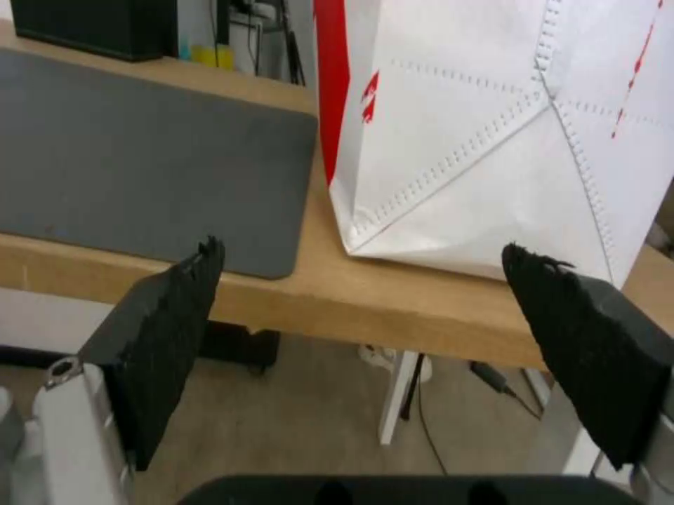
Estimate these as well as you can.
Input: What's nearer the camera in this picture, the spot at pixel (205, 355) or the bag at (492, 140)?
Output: The bag at (492, 140)
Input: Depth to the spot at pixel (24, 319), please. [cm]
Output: 107.6 centimeters
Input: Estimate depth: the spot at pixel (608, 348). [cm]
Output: 8.1 centimeters
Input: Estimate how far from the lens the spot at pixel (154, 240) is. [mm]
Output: 216 millimeters
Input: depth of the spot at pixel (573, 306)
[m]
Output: 0.091 meters
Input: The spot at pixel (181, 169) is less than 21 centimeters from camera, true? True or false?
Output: False
